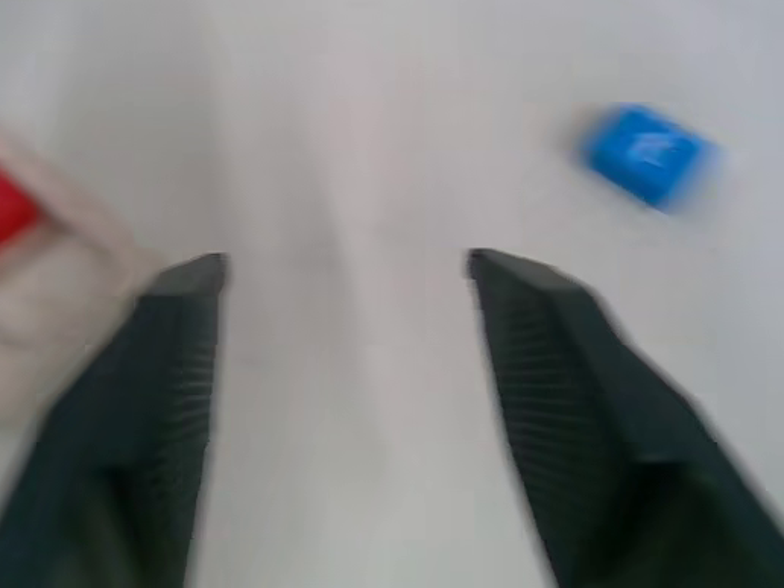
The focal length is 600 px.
(1) the blue block located at (640, 151) how wide
Use a full sentence.
Solution: From the image, the width of the blue block located at (640, 151) is estimated at 31 mm.
